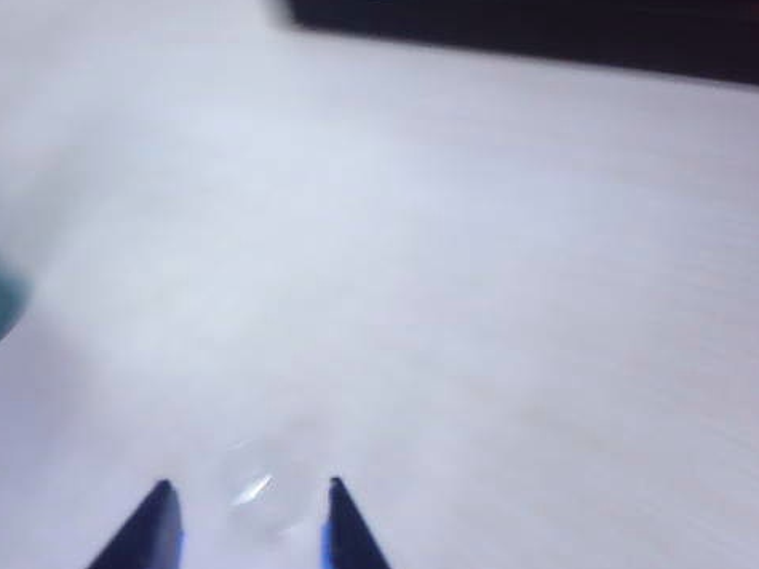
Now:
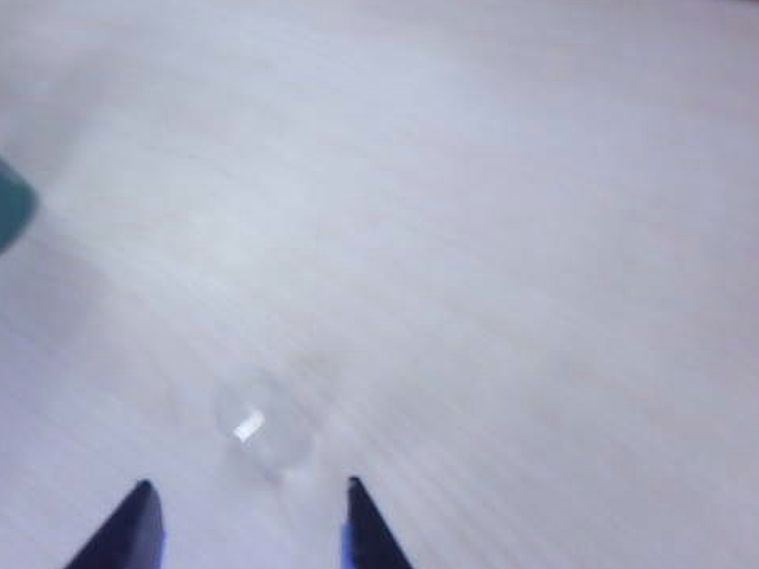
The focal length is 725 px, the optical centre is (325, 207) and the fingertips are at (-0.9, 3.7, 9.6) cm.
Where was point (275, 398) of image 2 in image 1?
[270, 461]
